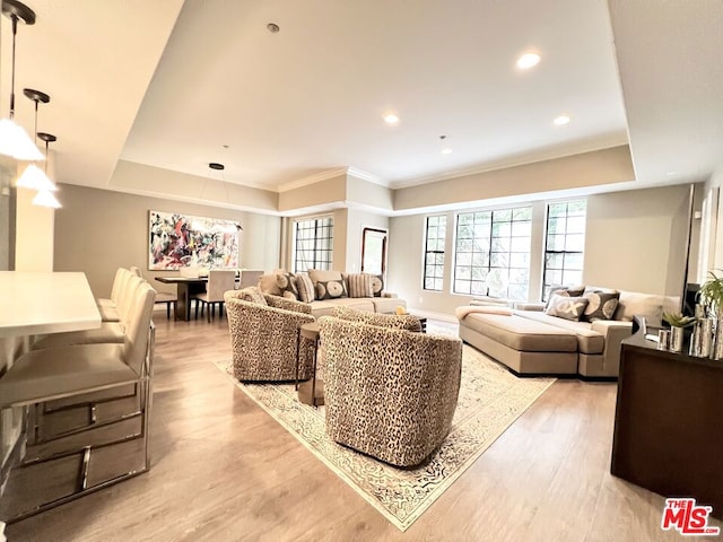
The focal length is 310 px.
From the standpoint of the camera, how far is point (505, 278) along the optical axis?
6.02 meters

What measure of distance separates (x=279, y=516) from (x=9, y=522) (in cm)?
113

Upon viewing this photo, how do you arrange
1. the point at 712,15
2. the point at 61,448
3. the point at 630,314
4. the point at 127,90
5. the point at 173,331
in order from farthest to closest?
the point at 173,331, the point at 630,314, the point at 127,90, the point at 61,448, the point at 712,15

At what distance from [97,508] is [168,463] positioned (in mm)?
356

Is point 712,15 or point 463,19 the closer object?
point 712,15

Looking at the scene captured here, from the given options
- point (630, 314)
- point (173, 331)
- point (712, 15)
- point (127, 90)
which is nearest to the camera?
point (712, 15)

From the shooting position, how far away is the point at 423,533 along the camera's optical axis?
138cm

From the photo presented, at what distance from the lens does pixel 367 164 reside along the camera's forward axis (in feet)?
18.7

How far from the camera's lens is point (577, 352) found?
3426mm

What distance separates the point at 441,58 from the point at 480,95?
31.5 inches

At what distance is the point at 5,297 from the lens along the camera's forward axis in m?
1.46

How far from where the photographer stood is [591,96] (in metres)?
3.13

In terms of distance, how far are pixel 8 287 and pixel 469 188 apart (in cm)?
588

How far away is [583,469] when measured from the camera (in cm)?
187

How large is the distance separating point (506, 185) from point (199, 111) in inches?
185

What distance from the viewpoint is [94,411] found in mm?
2260

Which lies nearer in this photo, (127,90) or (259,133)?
(127,90)

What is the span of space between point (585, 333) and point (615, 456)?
1.87 meters

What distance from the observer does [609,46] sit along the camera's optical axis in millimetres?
2387

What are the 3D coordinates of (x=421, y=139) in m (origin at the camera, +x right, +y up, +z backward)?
(0.86, 1.88, -4.43)

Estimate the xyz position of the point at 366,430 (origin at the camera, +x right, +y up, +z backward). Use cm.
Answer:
(3, -96, -186)

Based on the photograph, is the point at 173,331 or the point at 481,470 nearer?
the point at 481,470

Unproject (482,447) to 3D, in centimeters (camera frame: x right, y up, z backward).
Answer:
(80, -117, -206)
